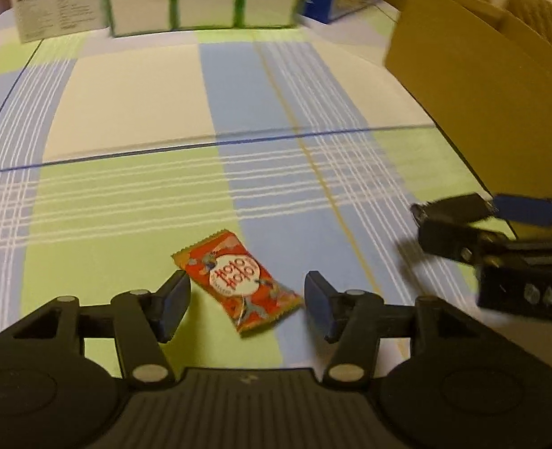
Pixel column 506, row 247 from pixel column 378, row 37, distance?
A) 0.83 m
B) 0.45 m
C) 0.24 m

B

Depth reading at the tablecloth seen at column 132, row 207?
A) 0.37 m
B) 0.21 m
C) 1.16 m
D) 0.66 m

B

distance camera the candy packet seen at column 237, row 286
A) 0.18 m
B) 0.39 m

A

Check whether the distance from the camera to pixel column 203, row 354 exceeds 0.31 m.
A) No
B) Yes

A

Distance of pixel column 506, row 247 from the lens?
A) 0.11 m
B) 0.25 m

A

